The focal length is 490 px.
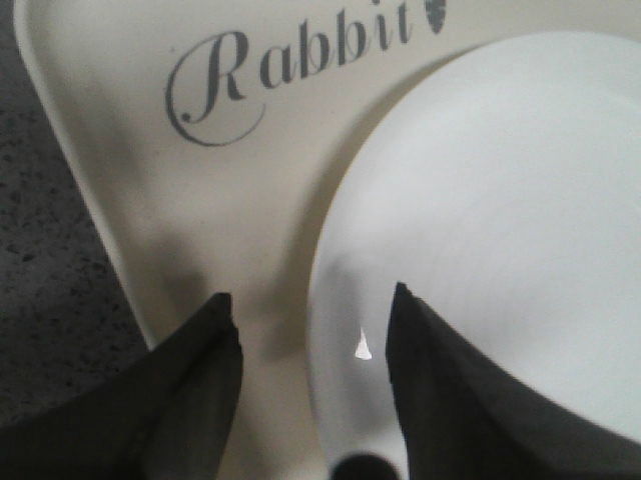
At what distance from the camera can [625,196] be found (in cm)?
17.5

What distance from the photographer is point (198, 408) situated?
8.7 cm

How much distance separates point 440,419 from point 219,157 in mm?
93

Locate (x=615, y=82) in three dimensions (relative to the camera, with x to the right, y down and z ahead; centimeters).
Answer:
(10.2, -4.7, 17.1)

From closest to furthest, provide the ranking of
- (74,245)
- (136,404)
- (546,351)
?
1. (136,404)
2. (74,245)
3. (546,351)

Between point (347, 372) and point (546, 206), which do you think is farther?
point (546, 206)

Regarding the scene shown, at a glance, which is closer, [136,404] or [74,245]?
[136,404]

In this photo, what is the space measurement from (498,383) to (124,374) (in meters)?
0.061

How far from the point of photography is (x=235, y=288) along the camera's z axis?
0.464 ft

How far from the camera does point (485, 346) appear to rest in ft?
0.515

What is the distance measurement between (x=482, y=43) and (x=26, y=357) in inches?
6.57

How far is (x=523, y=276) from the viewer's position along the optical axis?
16.3cm

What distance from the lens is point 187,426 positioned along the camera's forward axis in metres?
0.082

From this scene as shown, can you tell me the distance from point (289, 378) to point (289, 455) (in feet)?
0.070

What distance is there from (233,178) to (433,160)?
0.207 ft

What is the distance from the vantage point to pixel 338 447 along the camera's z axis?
134 millimetres

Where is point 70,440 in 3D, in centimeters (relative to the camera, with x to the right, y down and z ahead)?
(-3.2, 2.8, 6.3)

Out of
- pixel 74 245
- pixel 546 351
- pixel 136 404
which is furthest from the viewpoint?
pixel 546 351

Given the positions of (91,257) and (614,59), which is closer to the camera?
(91,257)

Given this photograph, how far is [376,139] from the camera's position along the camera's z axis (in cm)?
13.5

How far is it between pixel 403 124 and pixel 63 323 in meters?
0.108

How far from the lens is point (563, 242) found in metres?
0.167

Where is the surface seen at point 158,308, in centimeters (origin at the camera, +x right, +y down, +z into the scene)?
(-4.4, 2.5, 13.3)
